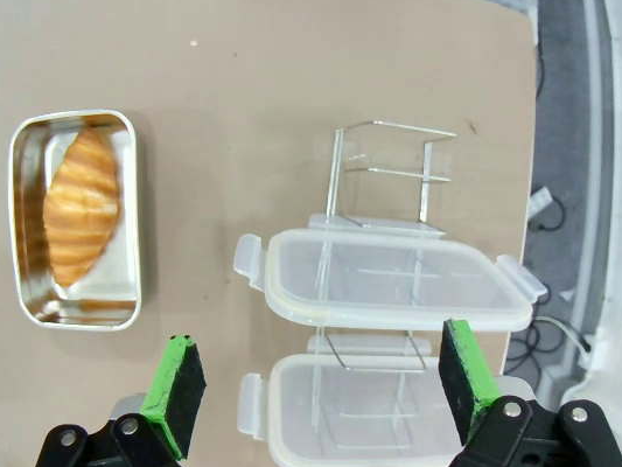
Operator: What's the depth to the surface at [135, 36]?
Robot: Depth: 35.4 centimetres.
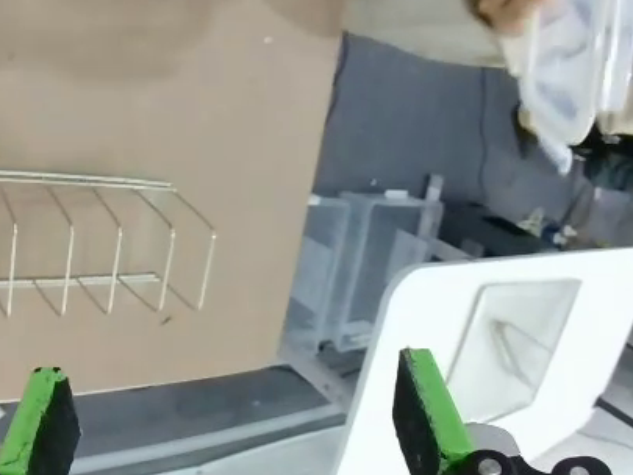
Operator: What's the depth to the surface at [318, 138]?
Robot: Depth: 56.7 centimetres.
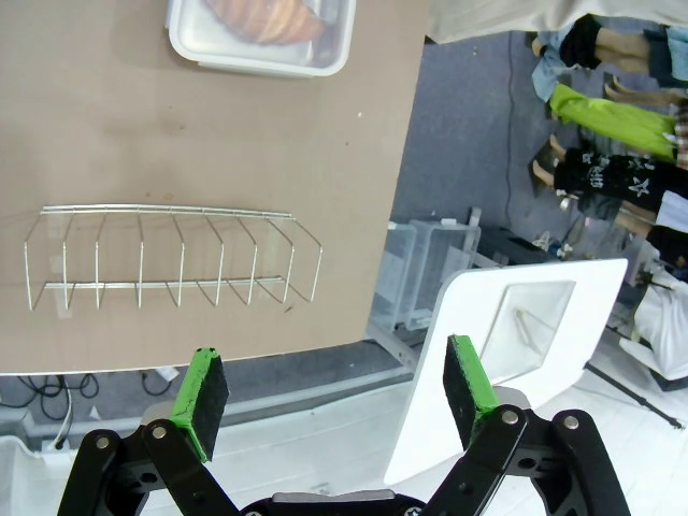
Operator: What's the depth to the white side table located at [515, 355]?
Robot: Depth: 98.4 centimetres.
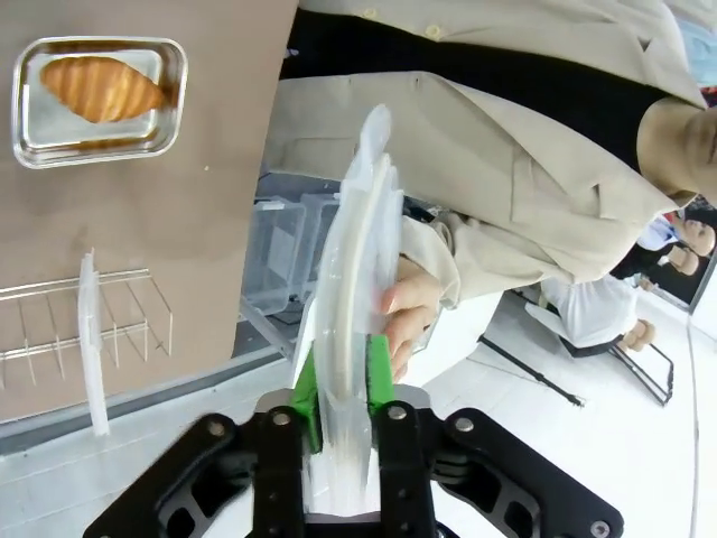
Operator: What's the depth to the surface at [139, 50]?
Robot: Depth: 35.4 centimetres.
